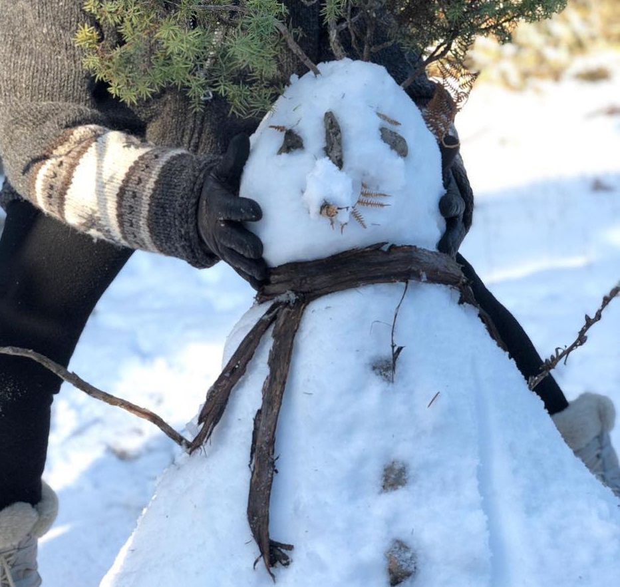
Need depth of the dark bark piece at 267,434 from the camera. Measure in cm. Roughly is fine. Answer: Looks like 131 centimetres.
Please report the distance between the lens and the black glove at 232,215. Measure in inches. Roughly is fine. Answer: That's 53 inches.
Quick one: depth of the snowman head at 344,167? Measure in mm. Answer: Approximately 1331 millimetres.
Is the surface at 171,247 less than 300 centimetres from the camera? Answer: yes
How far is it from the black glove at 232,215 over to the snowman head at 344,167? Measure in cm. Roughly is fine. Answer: Best guess: 12 centimetres.
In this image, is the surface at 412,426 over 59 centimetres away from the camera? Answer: yes
